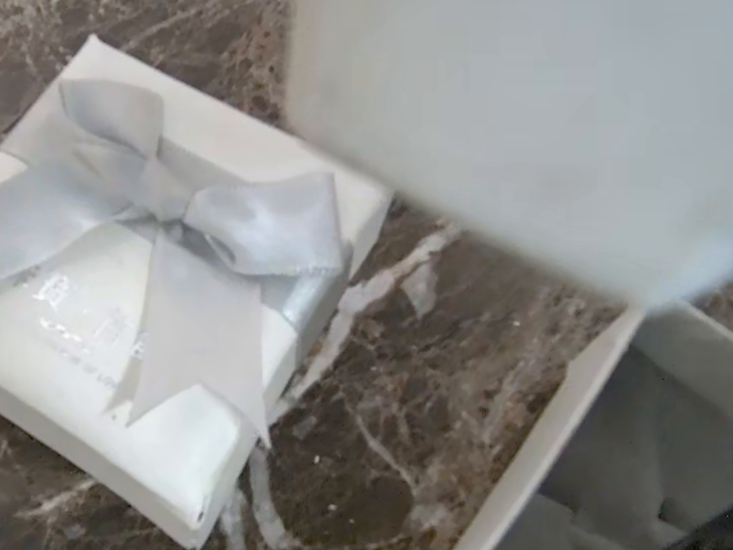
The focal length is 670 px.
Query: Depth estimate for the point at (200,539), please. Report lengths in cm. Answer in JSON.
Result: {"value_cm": 10.9}
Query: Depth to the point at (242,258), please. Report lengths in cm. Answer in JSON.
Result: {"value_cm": 11.8}
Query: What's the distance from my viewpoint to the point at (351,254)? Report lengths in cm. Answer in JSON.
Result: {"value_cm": 13.1}
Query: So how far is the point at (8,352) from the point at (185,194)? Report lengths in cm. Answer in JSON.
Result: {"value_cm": 4.1}
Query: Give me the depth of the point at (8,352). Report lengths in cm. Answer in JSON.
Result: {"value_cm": 10.5}
